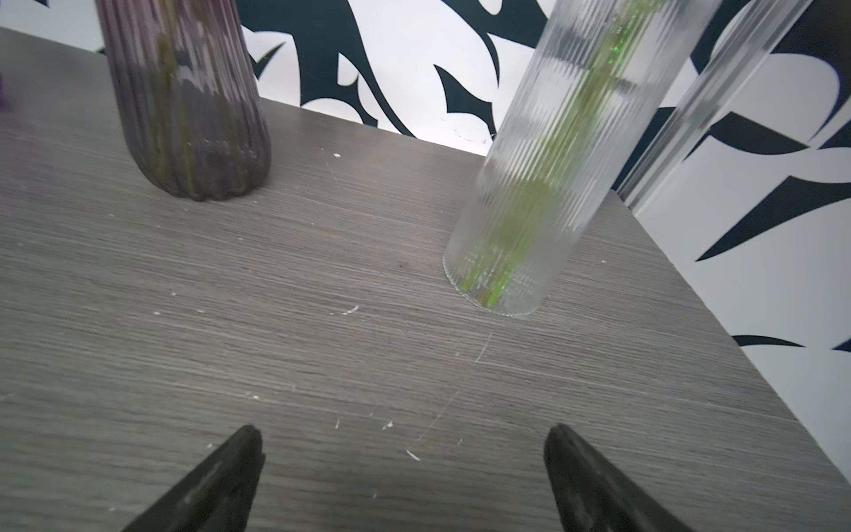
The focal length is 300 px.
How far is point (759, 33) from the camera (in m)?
0.358
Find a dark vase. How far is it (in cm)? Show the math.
Position in the image: (196, 134)
Edges: (118, 108), (254, 78)
Size in the image = √((254 - 118)² + (108 - 78)²) = 139 px
Real size ≈ 9.3 cm
Depth = focal length × real size / size in the image = 300 × 9.3 / 139 = 20.1 cm
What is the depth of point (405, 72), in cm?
41.5
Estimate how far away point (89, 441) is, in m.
0.127
